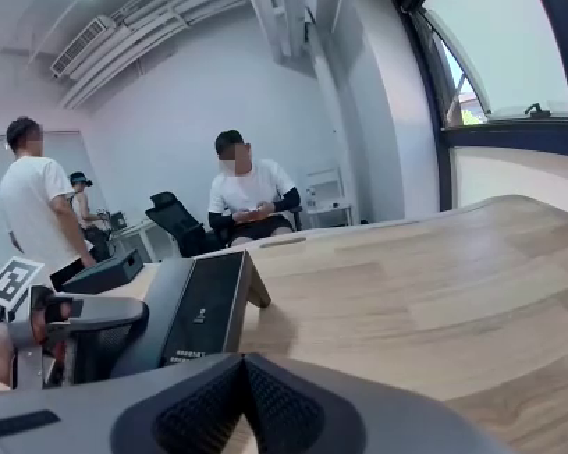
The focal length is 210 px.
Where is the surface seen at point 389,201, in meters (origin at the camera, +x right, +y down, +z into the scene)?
(0.775, -0.197, 1.530)

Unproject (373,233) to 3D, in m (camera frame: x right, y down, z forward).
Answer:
(0.189, 0.011, 0.439)

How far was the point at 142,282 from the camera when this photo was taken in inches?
18.61

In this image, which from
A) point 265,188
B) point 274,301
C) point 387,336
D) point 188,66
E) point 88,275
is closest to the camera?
point 387,336

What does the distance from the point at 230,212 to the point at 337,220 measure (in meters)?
1.384

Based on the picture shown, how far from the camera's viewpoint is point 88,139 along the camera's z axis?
2234mm

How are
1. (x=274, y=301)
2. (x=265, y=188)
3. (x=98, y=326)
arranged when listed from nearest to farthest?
(x=98, y=326)
(x=274, y=301)
(x=265, y=188)

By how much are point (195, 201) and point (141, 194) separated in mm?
871

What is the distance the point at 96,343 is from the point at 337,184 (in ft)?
7.549

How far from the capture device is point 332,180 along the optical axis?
7.345 ft

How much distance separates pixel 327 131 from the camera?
2.187 m

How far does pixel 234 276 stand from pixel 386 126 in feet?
4.669

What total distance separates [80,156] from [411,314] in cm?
368.2

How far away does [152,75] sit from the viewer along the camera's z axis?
2.072 metres

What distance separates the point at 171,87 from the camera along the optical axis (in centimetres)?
211.5

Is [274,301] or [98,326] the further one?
[274,301]

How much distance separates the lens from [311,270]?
35.0 cm

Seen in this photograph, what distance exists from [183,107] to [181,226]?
4.763 feet

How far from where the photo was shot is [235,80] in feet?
6.831

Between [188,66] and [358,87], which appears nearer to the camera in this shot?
[358,87]

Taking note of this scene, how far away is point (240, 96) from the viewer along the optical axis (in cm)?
213.7

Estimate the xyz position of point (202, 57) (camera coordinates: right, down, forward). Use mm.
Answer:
(-840, -1997, 2010)

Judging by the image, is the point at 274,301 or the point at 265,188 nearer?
the point at 274,301
